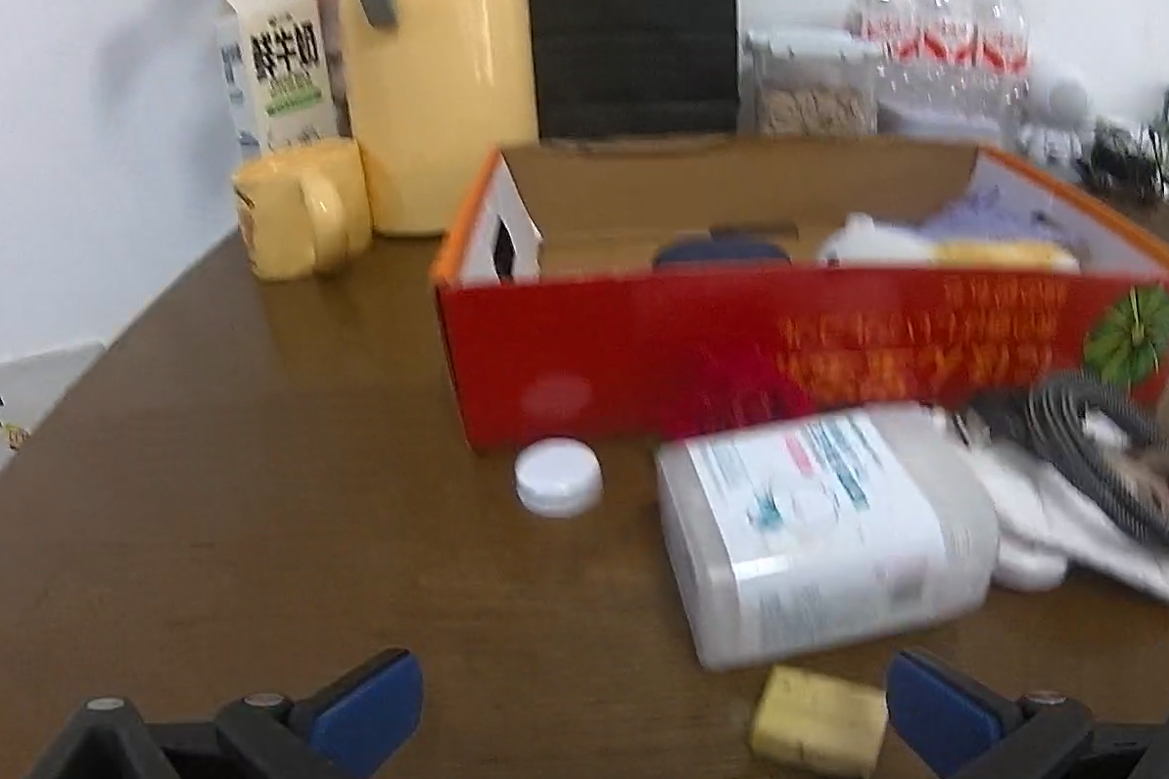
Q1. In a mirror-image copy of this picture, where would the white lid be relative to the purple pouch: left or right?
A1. Right

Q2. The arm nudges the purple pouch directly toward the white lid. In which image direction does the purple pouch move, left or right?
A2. Left

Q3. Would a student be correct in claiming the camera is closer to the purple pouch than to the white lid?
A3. No

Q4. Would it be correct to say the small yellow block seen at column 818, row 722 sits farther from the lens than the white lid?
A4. No

